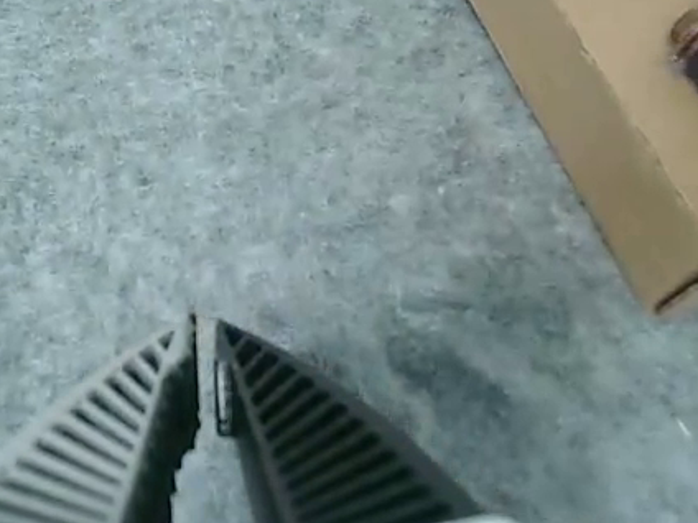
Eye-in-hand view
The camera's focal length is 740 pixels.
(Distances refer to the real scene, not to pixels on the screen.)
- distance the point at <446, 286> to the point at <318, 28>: 8.8cm
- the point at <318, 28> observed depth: 21.8cm
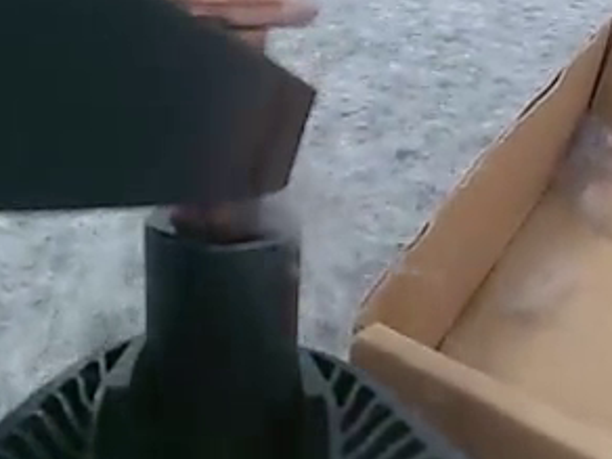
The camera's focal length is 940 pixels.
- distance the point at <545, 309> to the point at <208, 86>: 16.4cm
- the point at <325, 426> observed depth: 10.8cm
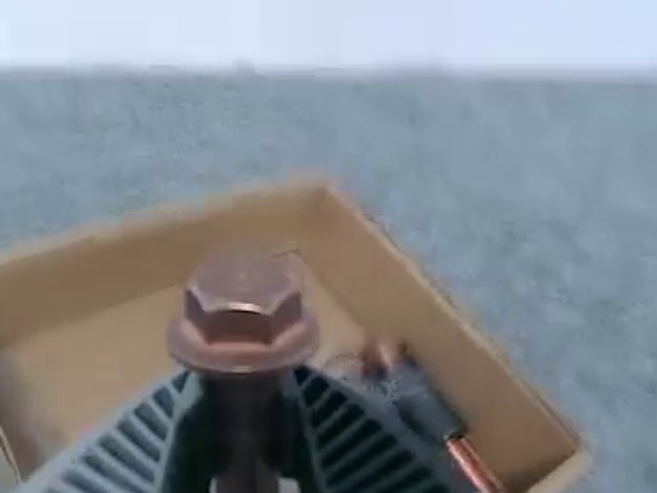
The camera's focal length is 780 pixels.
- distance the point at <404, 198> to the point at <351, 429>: 28.7cm
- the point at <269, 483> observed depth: 12.0cm
